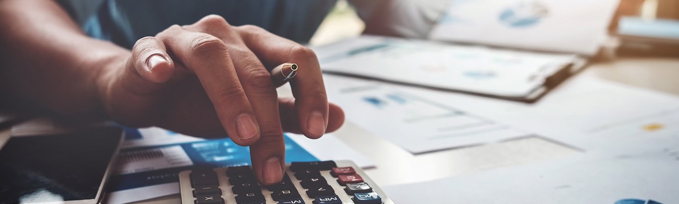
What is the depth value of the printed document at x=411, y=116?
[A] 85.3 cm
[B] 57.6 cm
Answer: B
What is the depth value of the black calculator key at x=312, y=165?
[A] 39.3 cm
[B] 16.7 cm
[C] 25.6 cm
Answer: A
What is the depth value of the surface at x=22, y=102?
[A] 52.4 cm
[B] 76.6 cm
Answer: A
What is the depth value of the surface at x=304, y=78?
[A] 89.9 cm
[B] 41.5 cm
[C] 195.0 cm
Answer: B
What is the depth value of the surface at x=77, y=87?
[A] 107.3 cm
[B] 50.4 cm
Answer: B
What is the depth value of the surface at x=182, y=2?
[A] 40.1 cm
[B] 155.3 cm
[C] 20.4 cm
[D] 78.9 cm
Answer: D
